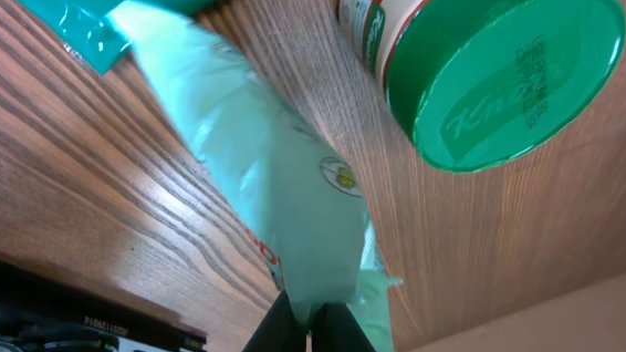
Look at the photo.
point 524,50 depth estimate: 3.9 inches
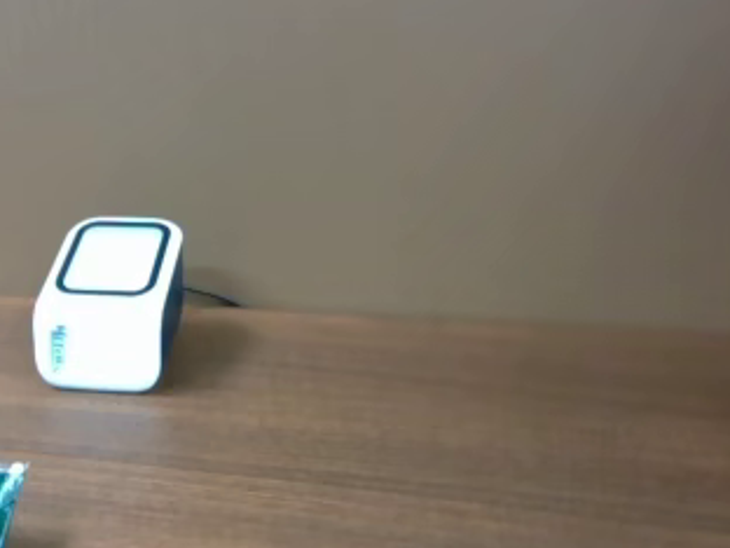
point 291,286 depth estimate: 25.1 inches
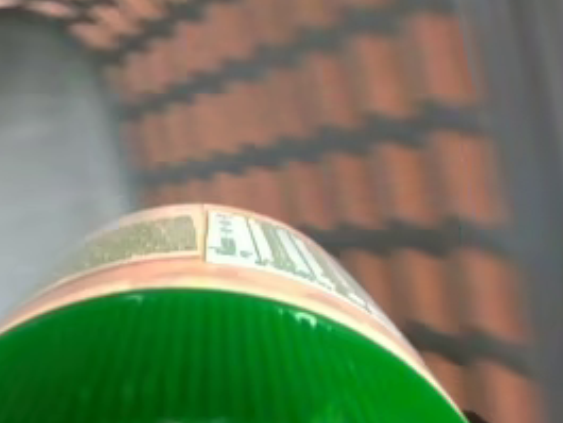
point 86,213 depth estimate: 13.9 inches
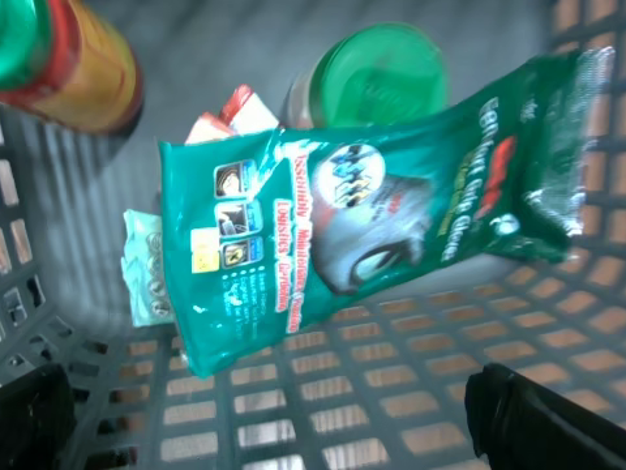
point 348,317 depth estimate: 11.5 inches
